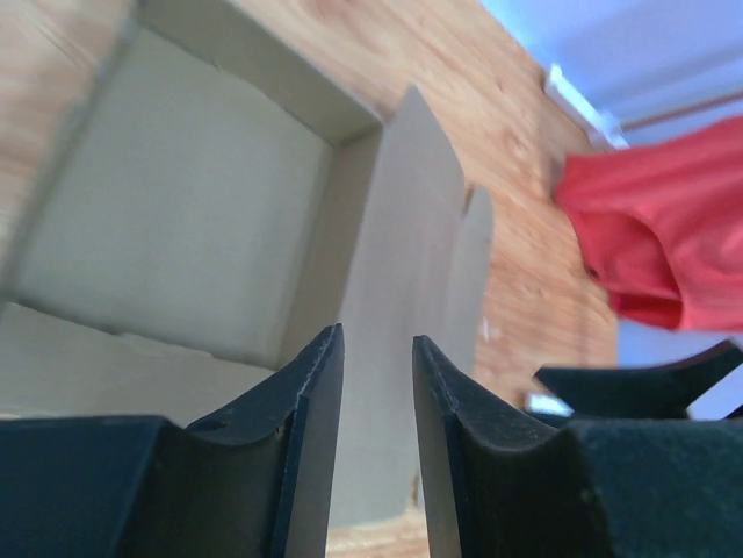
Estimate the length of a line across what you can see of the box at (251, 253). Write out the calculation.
Actual span ≈ 36.3 cm
Endpoints: (39, 181), (444, 319)
Span in the image = √((444 − 39)² + (319 − 181)²) = 428 px
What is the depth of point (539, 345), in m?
0.62
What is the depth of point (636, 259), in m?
0.65
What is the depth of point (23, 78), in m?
0.26
